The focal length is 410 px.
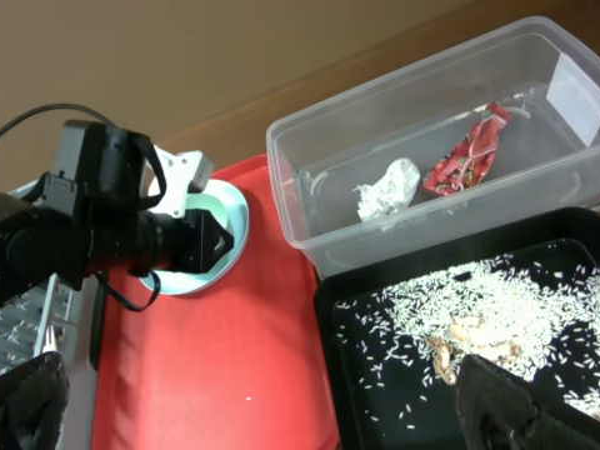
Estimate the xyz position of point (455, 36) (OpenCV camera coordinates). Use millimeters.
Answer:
(228, -278, 619)

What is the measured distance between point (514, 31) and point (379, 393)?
0.40 m

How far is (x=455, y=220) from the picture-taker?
0.40 metres

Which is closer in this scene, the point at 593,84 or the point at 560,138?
the point at 593,84

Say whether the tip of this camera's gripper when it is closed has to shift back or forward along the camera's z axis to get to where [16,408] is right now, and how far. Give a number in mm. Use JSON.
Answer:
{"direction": "back", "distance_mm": 24}

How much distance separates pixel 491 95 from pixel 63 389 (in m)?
0.55

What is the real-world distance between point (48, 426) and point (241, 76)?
0.66 m

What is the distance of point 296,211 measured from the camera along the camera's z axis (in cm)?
45.3

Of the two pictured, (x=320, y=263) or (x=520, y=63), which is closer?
(x=320, y=263)

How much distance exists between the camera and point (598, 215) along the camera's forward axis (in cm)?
38.1

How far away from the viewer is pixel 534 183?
0.36 metres

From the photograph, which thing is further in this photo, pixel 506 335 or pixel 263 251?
pixel 263 251

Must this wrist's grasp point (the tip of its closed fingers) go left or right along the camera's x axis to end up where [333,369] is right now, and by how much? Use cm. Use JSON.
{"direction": "right", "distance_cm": 4.1}

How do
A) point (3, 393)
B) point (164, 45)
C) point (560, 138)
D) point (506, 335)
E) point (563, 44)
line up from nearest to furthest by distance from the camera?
point (3, 393) → point (506, 335) → point (563, 44) → point (560, 138) → point (164, 45)

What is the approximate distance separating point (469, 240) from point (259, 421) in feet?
0.91

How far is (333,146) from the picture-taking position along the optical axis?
0.54 m

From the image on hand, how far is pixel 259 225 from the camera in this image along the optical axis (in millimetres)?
547

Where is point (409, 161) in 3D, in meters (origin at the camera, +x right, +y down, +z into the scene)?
(0.124, -0.073, 0.479)

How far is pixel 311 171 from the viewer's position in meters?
0.56

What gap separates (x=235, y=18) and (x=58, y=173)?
406mm

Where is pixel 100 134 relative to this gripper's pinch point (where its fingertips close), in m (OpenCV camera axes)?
(-0.147, -0.106, 0.209)

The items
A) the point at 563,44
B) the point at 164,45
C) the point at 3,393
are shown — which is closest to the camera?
the point at 3,393

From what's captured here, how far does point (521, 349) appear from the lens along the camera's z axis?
37.5 centimetres

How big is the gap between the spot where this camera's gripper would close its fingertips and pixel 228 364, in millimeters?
388

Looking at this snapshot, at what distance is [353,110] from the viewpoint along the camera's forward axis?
495 mm

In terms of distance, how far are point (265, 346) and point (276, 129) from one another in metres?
0.25

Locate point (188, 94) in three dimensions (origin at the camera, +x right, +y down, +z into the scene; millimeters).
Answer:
(-192, -223, 675)
